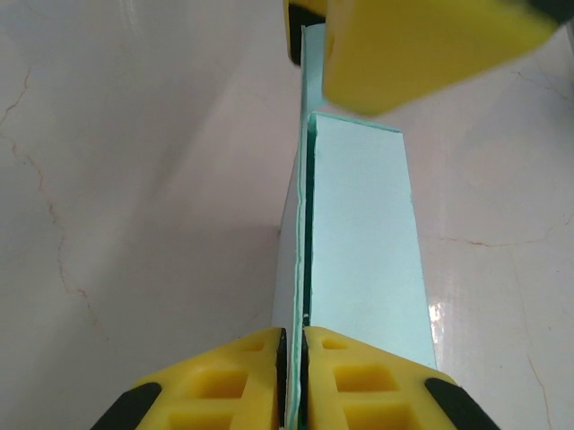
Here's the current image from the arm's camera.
Estimate the distance between the camera and the box at (x=358, y=232).
1: 4.7 in
2: 9.8 in
Answer: 1
Estimate the distance between the camera and the point at (x=546, y=395).
1: 3.7 in
2: 8.0 in
Answer: 2
Estimate the distance between the camera and the point at (x=118, y=37).
1: 17.3 in
2: 12.3 in
3: 34.4 in
4: 24.4 in
Answer: 2
Estimate the distance between the camera and the point at (x=559, y=241).
1: 10.4 in
2: 5.9 in
Answer: 1
